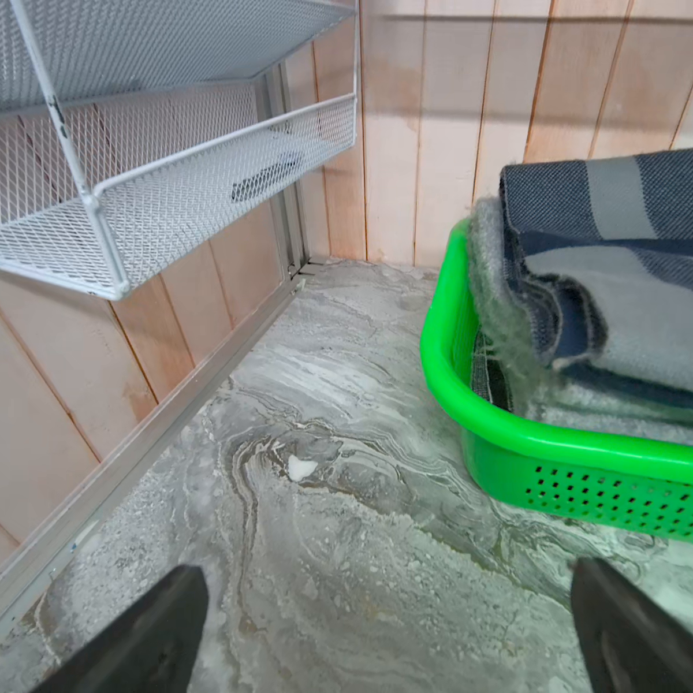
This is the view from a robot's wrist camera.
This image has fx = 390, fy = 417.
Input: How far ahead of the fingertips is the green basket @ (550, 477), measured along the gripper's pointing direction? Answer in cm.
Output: 8.5 cm
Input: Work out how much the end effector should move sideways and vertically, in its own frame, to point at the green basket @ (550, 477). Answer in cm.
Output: Right by 8.1 cm / down by 5.2 cm
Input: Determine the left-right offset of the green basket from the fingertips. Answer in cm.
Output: Right by 8.1 cm
